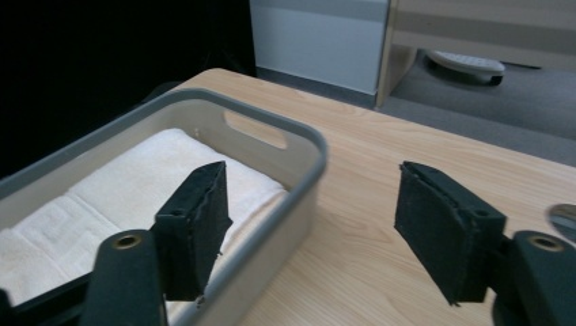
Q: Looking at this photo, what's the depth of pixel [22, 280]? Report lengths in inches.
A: Roughly 8.2 inches.
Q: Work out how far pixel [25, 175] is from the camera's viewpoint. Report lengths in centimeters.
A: Close to 22.7 centimeters.
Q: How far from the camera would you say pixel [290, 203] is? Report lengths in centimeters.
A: It's about 19.0 centimeters away.
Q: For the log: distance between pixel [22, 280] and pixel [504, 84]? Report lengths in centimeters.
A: It comes to 190.6 centimeters.
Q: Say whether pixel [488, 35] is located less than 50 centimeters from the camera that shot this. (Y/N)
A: N
